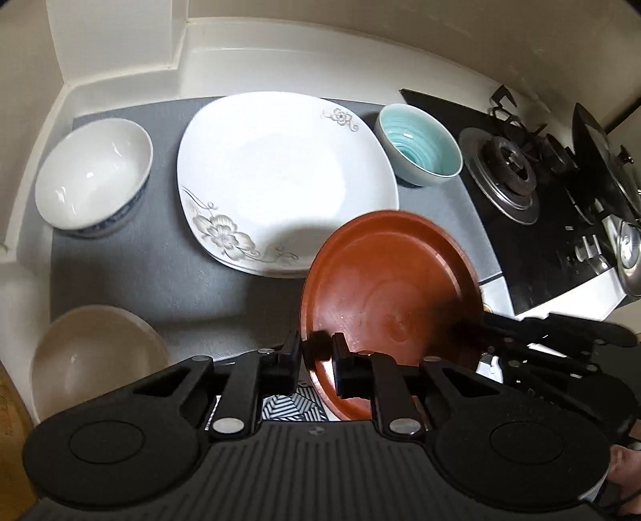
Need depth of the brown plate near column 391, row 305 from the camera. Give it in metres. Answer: 0.179
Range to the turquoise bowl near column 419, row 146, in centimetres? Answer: 37.5
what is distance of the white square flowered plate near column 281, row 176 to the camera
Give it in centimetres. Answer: 29.1
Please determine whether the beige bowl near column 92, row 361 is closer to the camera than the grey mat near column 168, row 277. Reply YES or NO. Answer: YES
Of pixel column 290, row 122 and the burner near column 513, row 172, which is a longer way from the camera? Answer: burner near column 513, row 172
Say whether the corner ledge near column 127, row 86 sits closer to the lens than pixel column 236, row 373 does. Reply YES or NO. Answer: NO
